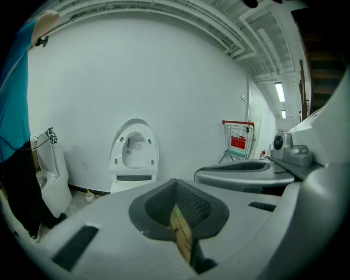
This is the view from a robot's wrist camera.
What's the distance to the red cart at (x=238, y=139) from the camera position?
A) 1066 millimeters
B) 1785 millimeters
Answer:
A
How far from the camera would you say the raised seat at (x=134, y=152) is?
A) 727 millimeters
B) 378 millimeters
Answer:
A
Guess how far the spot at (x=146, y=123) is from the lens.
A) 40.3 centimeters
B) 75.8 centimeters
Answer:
B
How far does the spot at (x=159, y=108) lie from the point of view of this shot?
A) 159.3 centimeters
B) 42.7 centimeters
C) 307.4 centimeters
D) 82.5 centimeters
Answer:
D
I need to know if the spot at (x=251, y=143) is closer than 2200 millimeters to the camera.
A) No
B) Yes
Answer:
B
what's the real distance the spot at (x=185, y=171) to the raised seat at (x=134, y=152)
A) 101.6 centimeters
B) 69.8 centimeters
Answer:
B
